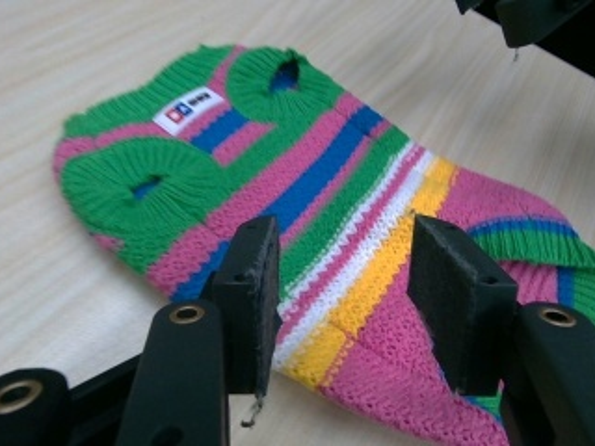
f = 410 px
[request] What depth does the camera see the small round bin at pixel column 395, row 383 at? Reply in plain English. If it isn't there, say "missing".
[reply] missing
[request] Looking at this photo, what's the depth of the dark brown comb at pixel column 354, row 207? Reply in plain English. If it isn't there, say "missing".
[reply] missing
